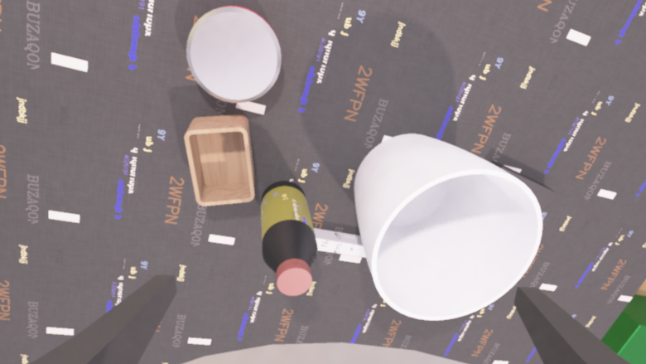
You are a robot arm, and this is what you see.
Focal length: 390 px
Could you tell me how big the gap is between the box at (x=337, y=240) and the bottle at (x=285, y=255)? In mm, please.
28 millimetres
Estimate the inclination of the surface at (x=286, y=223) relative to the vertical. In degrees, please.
0°
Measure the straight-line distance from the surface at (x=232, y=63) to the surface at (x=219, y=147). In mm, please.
100 millimetres
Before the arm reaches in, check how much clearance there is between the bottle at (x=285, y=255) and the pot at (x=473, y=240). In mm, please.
45 millimetres
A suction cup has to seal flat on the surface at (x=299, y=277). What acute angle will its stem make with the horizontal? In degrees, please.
90°
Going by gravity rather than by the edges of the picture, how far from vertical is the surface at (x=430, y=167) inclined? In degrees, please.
4°
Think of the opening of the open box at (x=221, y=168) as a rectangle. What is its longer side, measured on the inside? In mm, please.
74 millimetres
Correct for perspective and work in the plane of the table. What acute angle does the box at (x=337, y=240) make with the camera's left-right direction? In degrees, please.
17°
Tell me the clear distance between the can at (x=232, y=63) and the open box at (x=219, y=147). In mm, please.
20 millimetres
